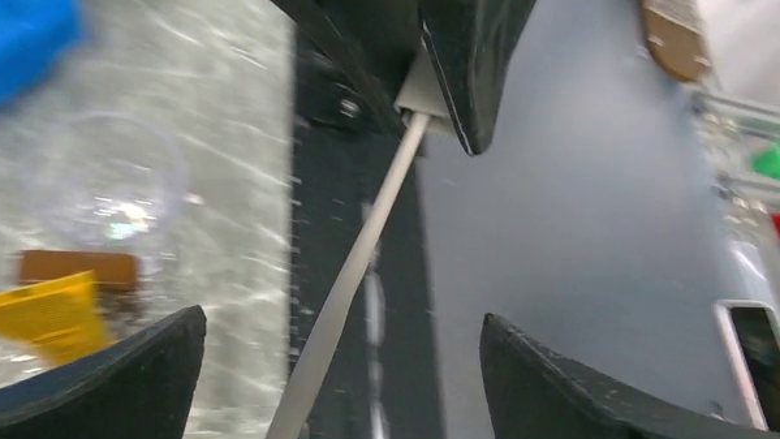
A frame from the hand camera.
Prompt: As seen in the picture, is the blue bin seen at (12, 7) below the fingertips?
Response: No

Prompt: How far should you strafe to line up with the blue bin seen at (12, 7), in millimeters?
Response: 259 millimeters left

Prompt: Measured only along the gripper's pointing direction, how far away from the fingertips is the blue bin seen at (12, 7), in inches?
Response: About 11.9 inches

